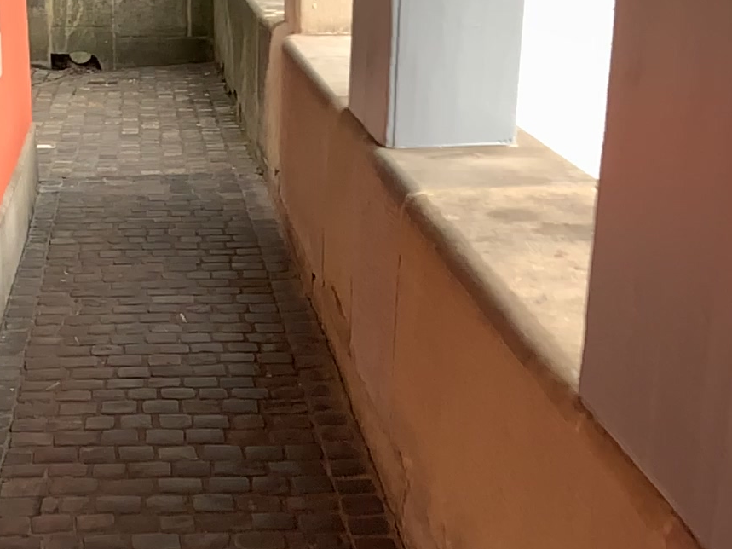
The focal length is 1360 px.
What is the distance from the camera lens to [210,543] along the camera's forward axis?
112 inches

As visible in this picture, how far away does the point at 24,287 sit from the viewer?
4502 mm

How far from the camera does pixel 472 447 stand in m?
2.28

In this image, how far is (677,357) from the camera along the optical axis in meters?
1.49

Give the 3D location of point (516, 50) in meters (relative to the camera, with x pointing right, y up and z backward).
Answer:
(0.35, 0.53, -3.36)

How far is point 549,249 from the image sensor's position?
242 cm

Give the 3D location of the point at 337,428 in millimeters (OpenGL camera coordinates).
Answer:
(-70, -391, -3459)

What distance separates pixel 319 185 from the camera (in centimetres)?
419

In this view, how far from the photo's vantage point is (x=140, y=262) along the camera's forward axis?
4.80 metres

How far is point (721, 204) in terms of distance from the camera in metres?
1.36

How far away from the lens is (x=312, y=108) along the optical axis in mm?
4381
